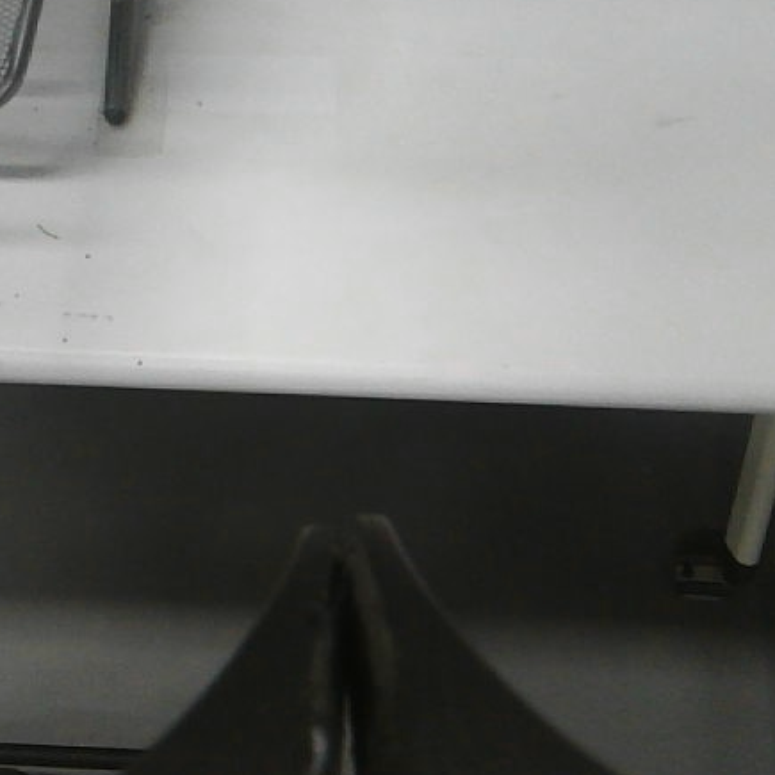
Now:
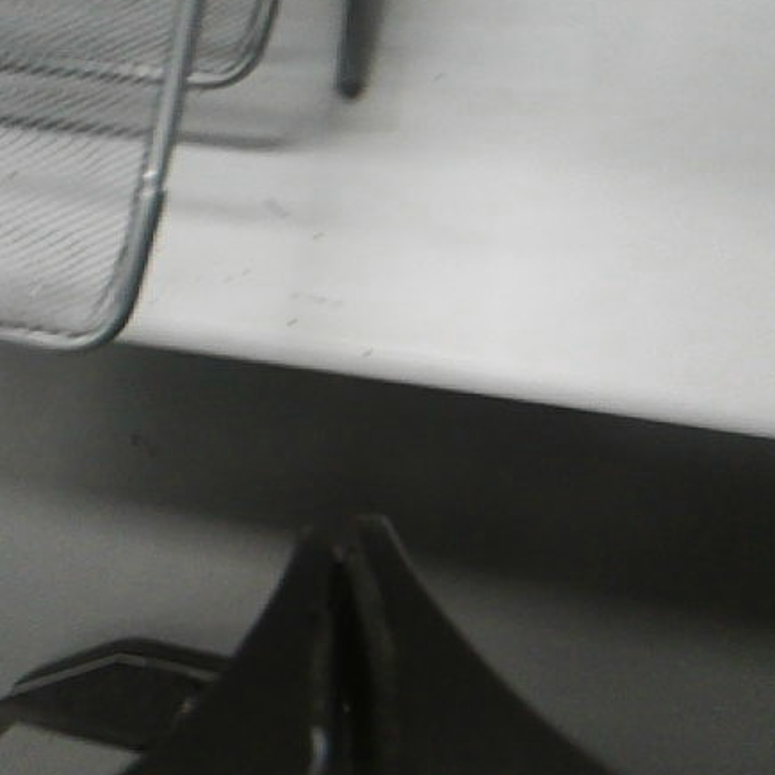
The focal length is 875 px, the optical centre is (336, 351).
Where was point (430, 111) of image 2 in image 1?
[194, 135]
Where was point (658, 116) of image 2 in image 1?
[399, 132]
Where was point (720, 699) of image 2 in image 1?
[551, 709]
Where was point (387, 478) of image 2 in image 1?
[218, 535]
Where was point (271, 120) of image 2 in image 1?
[39, 148]
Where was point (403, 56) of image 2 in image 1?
[165, 86]
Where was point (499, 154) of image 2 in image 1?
[261, 170]
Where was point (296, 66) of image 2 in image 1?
[63, 98]
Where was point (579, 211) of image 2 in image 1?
[337, 218]
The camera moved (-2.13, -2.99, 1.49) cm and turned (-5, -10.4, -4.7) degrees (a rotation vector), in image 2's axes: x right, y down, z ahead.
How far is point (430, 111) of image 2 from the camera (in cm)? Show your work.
Match in image 1: (194, 135)
Lens distortion: small
With the camera's turn undone = (194, 135) rotated by (5, 10.4, 4.7) degrees = (374, 50)
Parallax in y = 50 - 111 = -61 px
Pixels from centre = 50 - 351 = -301 px
Depth = (focal length * move down - pixels from centre * move ahead) / parallax = (875 * (-2.99) - (-301) * 1.49) / (-61) = (-2616.25 - (-448.49)) / (-61) = -2167.76 / (-61) = 35.5 cm
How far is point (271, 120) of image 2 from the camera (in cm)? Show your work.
Match in image 1: (39, 148)
Lens distortion: small
With the camera's turn undone = (39, 148) rotated by (5, 10.4, 4.7) degrees = (223, 59)
Parallax in y = 59 - 120 = -61 px
Pixels from centre = 59 - 351 = -292 px
Depth = (focal length * move down - pixels from centre * move ahead) / parallax = (875 * (-2.99) - (-292) * 1.49) / (-61) = (-2616.25 - (-435.08)) / (-61) = -2181.17 / (-61) = 35.8 cm
